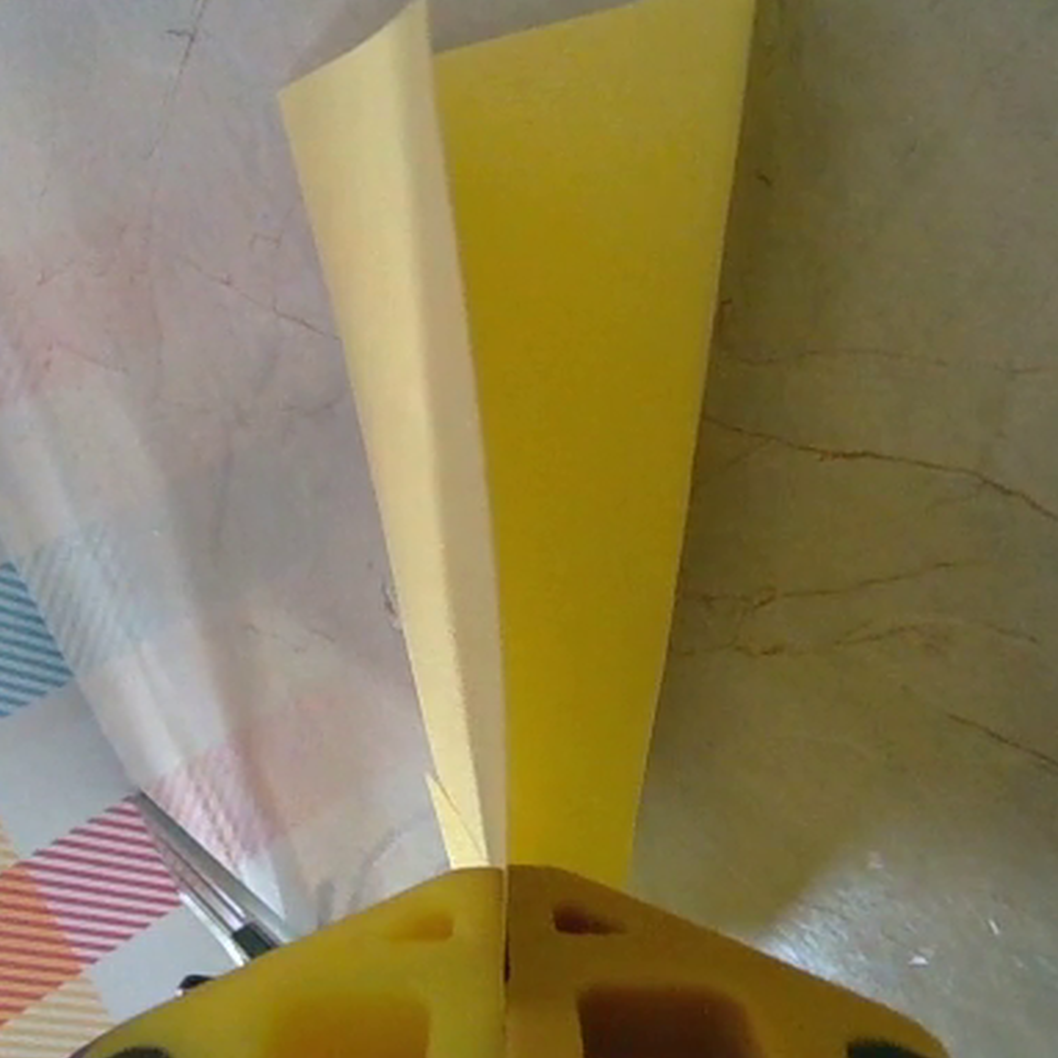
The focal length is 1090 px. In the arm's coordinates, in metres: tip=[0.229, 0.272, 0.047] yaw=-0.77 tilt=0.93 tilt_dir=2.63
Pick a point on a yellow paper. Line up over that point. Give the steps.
Yellow paper: at (584, 136)
Spot straight below the gripper: (791, 722)
Gap right in the picture ≈ -0.019 m
Gap up in the picture ≈ 0.058 m
Picture right, in the arm's axes = (cos(yaw), sin(yaw)) = (cos(-0.77), sin(-0.77)) = (0.718, -0.696)
Picture up, in the arm's axes = (-sin(yaw), cos(yaw)) = (0.696, 0.718)
Move = gap right * picture right + gap up * picture up = -0.019 * (0.718, -0.696) + 0.058 * (0.696, 0.718) = (0.027, 0.055) m
Goal = tip + move = (0.229, 0.272) + (0.027, 0.055) = (0.256, 0.327) m
Length of the move = sqrt(0.027^2 + 0.055^2) = 0.061 m
Lined up already (within 0.02 m)? 0.061 >= 0.02, so no
